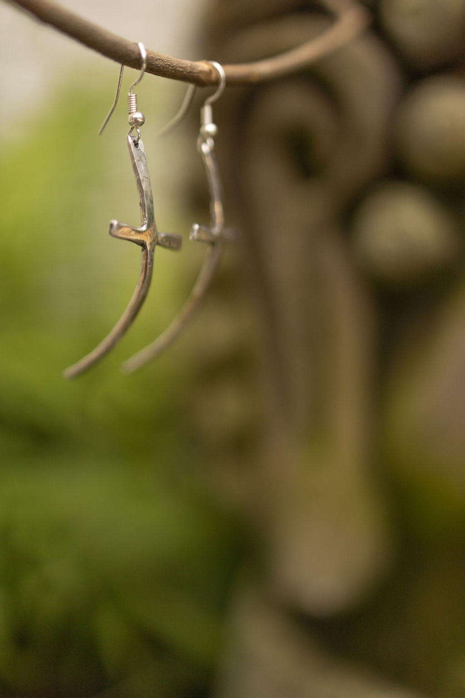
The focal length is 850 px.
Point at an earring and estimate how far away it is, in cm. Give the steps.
Location: (130, 233)
Opposite edges: (100, 359), (141, 43)
Apparent span = √((141 - 100)² + (359 - 43)²) = 319 px
Real span ≈ 5.5 cm
Distance from the camera = focal length · real span / apparent span = 850 · 5.5 / 319 = 14.7 cm
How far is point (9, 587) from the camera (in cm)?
19.3
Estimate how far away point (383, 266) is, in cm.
21.0
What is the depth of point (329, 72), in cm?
20.4
